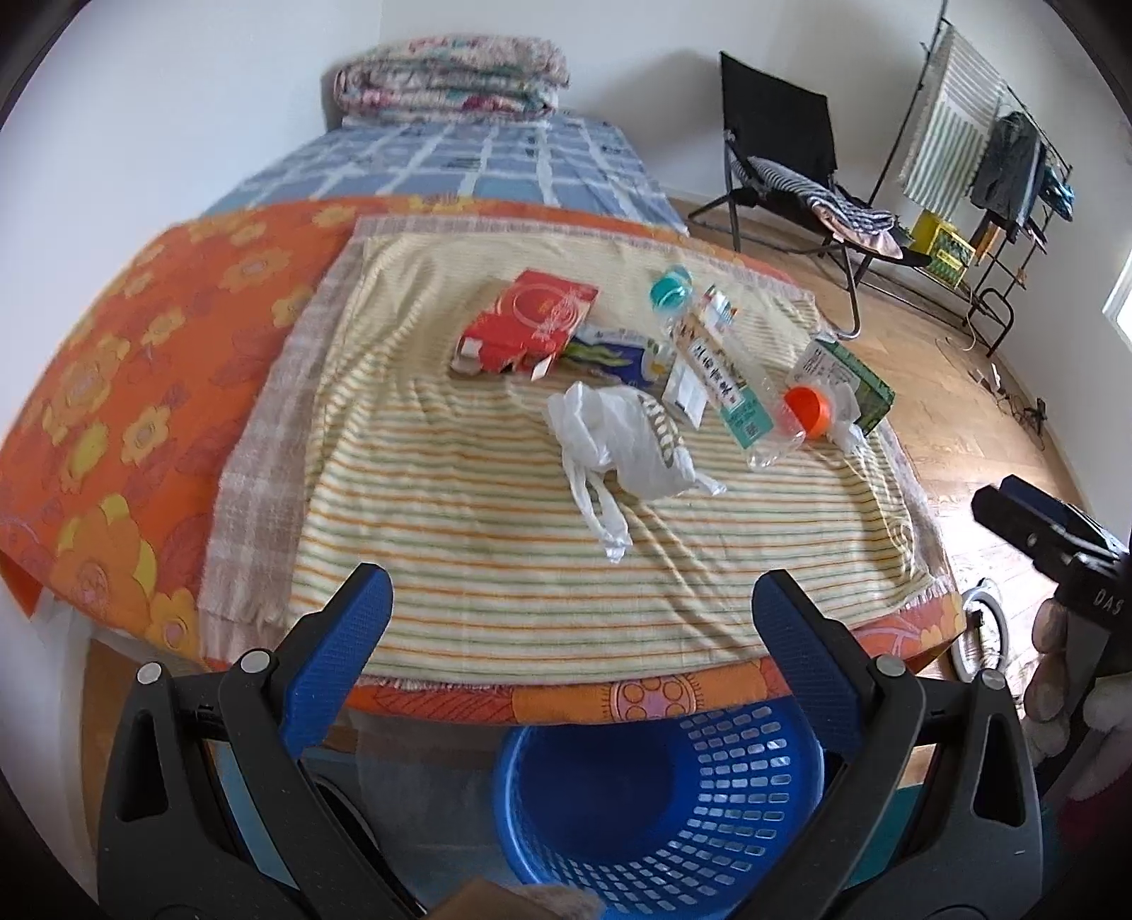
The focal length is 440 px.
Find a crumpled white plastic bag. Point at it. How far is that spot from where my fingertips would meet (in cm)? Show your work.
Where the fingertips would meet: pixel (566, 561), depth ≈ 13.1 cm
Crumpled white plastic bag: pixel (622, 445), depth ≈ 25.9 cm
Forward = object depth − fingertip depth = 25.9 − 13.1 = 12.8 cm
Right of the fingertips ≈ 3.3 cm
Down from the fingertips ≈ -3.6 cm
Total distance = √(forward² + right² + down²) = √(12.8² + 3.3² + (-3.6)²) = 13.7 cm
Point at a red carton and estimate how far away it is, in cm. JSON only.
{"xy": [530, 322], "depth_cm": 33.3}
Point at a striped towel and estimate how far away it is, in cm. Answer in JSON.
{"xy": [495, 566], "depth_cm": 24.8}
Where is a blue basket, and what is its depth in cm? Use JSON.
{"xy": [657, 800], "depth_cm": 38.8}
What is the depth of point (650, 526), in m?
0.28
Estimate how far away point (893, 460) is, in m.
0.40
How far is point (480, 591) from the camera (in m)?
0.24
